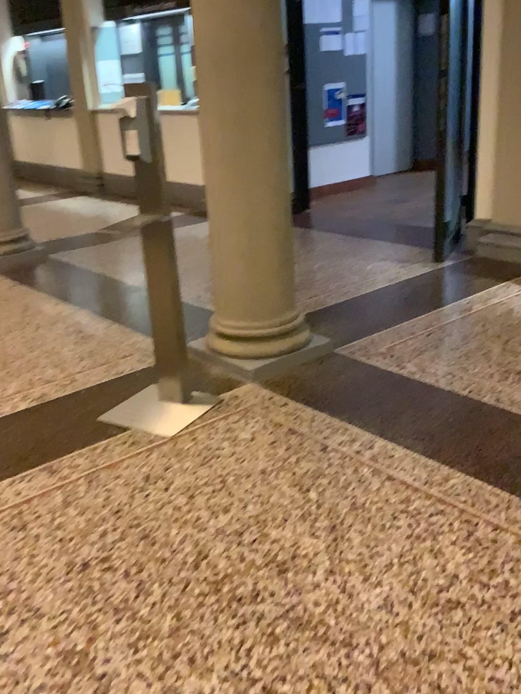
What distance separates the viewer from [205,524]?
2.46 metres

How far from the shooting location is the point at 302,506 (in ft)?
8.30

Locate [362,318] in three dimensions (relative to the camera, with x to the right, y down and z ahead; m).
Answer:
(0.56, -0.16, 4.18)

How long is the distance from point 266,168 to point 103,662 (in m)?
2.16

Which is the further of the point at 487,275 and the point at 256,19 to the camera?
the point at 487,275

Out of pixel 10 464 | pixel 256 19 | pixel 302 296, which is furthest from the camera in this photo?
pixel 302 296

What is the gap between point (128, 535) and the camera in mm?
2426

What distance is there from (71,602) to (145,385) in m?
1.42

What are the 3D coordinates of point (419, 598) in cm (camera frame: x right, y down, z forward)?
(43, 68, 207)

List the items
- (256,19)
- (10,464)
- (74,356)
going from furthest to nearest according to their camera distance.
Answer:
(74,356), (256,19), (10,464)

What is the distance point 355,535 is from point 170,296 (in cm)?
137

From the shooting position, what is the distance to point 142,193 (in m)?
3.02

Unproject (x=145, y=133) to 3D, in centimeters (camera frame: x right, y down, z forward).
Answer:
(-44, -83, 290)

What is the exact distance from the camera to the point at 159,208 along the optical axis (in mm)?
3025

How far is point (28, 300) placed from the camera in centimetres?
496

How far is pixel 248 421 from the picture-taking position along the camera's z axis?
3.14 m

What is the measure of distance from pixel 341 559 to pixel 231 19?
7.30 ft

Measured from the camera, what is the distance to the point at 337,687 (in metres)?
1.80

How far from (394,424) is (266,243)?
3.38ft

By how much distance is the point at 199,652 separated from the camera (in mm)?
1924

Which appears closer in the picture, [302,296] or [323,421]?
[323,421]

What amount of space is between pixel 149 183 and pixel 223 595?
162 centimetres
